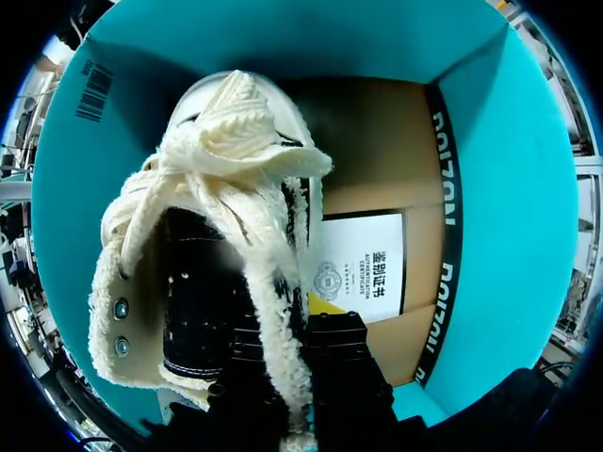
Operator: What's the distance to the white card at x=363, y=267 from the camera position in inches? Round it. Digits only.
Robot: 7
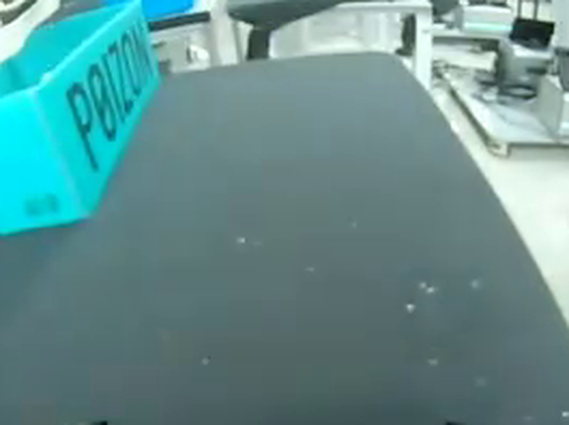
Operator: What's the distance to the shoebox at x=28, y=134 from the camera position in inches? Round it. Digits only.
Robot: 15
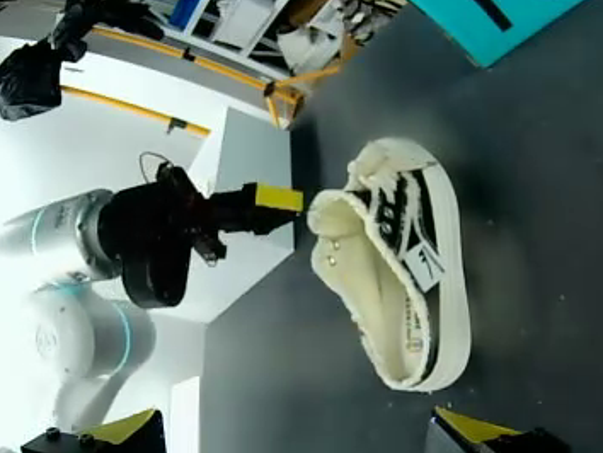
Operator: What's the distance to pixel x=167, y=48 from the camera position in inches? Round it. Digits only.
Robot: 74
